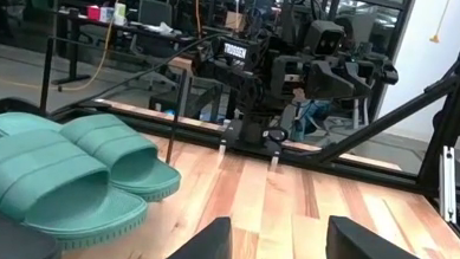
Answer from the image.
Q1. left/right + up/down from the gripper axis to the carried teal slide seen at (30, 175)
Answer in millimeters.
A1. To line the gripper up with the carried teal slide seen at (30, 175) in its own frame, it should move 186 mm left and 56 mm down.

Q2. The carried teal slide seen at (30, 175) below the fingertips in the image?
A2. No.

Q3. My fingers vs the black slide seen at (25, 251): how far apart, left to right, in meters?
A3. 0.162 m left, more or less.

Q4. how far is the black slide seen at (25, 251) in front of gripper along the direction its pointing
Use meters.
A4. Around 0.126 m forward.

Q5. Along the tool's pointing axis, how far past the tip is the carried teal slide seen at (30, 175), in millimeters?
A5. About 188 mm, forward only.

